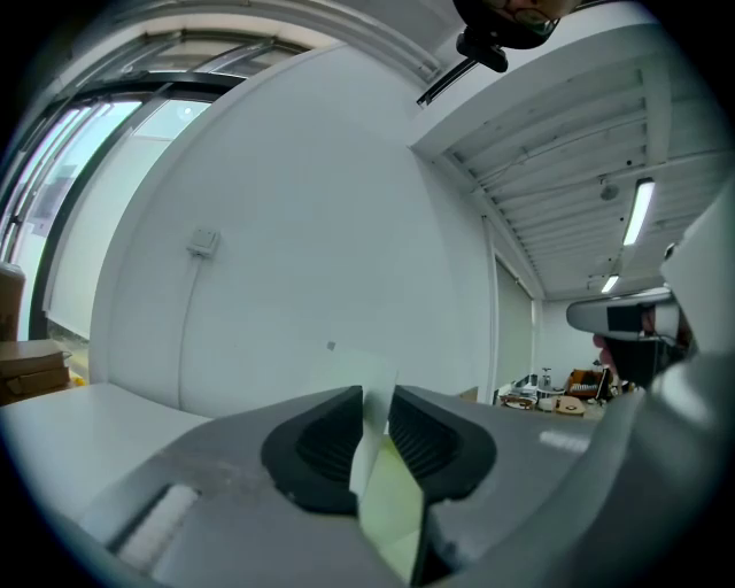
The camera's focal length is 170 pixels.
Query: What's the depth to the surface at (434, 229)?
Result: Approximately 39.6 inches.
Query: Say which is nearer to the lens: the surface at (279, 221) or the surface at (410, 347).
Result: Closer: the surface at (279, 221)
Query: What's the z-distance of the surface at (510, 230) from the camera?
Result: 70.6 inches or so.
Query: camera to the surface at (379, 334) distance pls
Result: The surface at (379, 334) sits about 27.8 inches away.
Query: How far apart are the surface at (379, 334) and the surface at (410, 347) in real space, point to point?
Result: Around 7.5 inches, point to point.
Query: How far are the surface at (512, 187) and the surface at (279, 221) from each other?
Result: 82.0 inches or so.
Query: Roughly how far is the surface at (510, 230) from the surface at (434, 229) in the actual scene?
Result: About 64.9 inches.
